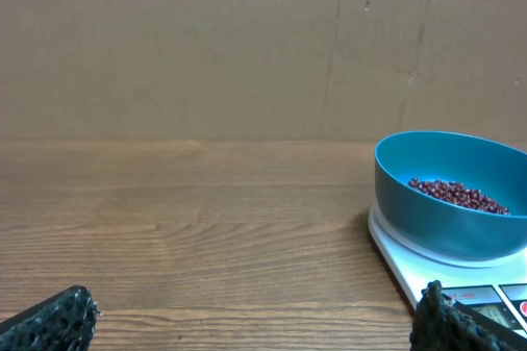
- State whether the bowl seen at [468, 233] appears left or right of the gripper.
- Right
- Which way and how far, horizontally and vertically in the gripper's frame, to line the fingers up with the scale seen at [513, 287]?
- 8.9 in to the right / 5.4 in down
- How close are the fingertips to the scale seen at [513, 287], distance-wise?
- 12.1 in
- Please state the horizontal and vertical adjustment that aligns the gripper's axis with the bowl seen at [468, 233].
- 6.6 in to the right / 3.2 in down
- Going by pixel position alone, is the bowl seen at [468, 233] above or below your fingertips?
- Above
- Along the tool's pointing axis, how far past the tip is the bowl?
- 6.2 in
